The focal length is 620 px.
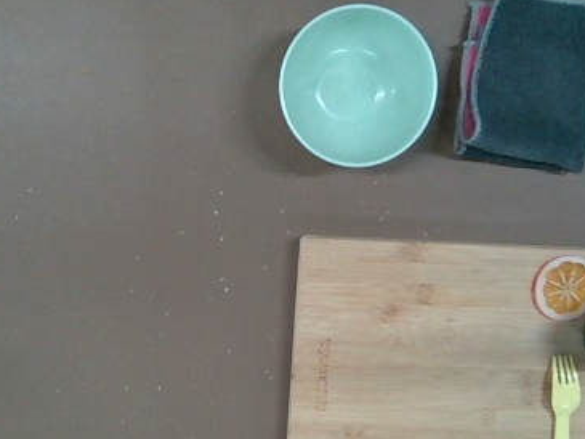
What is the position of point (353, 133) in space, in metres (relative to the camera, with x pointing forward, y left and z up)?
(0.511, -0.049, 0.070)

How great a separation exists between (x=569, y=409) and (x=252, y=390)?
28.5 centimetres

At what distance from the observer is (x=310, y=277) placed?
0.533 meters

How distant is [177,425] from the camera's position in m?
0.554

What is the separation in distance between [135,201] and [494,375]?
353 mm

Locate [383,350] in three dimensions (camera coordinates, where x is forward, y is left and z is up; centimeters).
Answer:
(54.6, -8.0, -11.5)

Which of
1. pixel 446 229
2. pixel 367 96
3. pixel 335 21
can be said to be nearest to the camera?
pixel 335 21

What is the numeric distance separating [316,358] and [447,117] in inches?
9.30

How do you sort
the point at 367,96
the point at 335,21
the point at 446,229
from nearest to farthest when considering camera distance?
the point at 335,21 → the point at 367,96 → the point at 446,229

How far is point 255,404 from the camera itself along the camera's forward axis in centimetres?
55.7

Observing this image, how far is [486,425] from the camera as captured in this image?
1.849ft

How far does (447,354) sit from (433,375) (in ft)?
0.074

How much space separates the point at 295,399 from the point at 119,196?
236 mm

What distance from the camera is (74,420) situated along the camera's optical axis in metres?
0.546

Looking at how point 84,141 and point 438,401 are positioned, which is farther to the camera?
point 438,401

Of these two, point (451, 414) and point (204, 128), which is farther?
point (451, 414)

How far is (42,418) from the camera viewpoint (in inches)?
21.42

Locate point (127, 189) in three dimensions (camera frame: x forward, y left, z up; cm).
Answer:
(52.4, 14.1, 2.5)

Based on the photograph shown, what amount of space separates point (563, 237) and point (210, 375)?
0.337m

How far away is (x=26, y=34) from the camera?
502mm

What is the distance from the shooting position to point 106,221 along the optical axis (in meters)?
0.526

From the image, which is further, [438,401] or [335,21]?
[438,401]

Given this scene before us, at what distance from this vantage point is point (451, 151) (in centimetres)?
54.1
